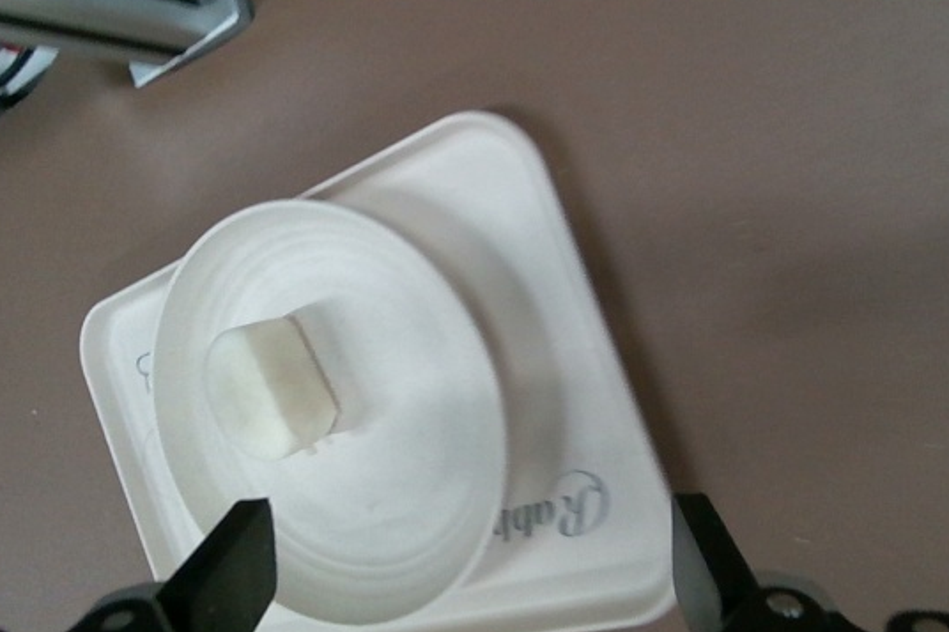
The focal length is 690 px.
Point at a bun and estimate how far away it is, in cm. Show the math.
Pixel: (277, 390)
Edge pixels: (236, 328), (297, 450)
Size in the image = √((297 − 236)² + (450 − 328)²) = 136 px
Real size ≈ 5.9 cm
Depth = focal length × real size / size in the image = 690 × 5.9 / 136 = 29.9 cm
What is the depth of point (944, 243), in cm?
22.9
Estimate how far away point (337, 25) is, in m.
0.31
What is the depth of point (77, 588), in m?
0.43
